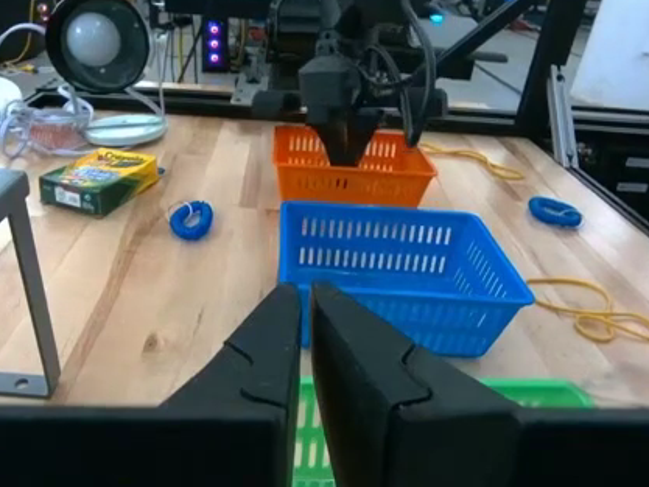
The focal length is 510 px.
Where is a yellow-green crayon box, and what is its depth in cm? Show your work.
Pixel: (91, 185)
Opposite edges: (53, 204), (155, 157)
Size in pixels = √((155 - 53)² + (204 - 157)²) = 112 px
Real size ≈ 11.1 cm
Depth = focal length × real size / size in pixels = 510 × 11.1 / 112 = 50.5 cm
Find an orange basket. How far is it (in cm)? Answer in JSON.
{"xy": [391, 176], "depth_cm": 46.3}
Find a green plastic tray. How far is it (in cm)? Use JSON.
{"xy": [533, 392], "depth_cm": 23.7}
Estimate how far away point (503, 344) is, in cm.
34.5
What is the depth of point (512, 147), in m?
0.704
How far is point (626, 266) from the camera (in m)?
0.440
